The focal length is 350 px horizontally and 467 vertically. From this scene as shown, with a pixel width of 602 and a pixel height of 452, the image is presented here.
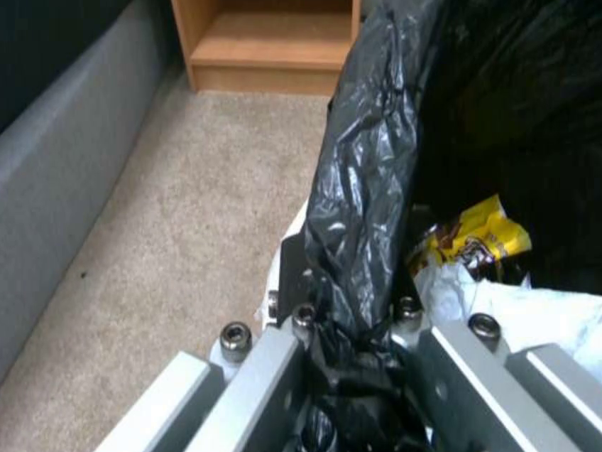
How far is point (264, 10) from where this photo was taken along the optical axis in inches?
35.32

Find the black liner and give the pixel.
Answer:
(363,187)

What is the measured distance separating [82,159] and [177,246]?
185mm

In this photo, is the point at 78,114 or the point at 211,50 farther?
the point at 211,50

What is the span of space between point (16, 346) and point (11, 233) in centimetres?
12.4

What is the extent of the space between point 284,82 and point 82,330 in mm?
540

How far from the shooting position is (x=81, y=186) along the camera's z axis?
560mm

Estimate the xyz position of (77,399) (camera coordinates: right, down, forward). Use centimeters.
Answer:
(-29.3, 17.0, 44.3)

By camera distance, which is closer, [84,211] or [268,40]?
[84,211]

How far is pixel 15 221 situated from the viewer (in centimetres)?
44.4

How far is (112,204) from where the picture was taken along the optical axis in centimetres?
63.6

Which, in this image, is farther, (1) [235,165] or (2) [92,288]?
(1) [235,165]

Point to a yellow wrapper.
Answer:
(475, 236)

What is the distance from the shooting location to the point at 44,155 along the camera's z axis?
480mm

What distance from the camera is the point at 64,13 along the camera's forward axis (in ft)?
1.671

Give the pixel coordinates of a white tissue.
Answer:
(550, 321)

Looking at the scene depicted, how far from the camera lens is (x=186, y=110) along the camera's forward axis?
0.789 metres

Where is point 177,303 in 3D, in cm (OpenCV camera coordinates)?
(-18.3, 8.8, 51.6)

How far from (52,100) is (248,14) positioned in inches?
20.49

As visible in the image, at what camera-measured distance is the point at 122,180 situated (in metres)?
0.670
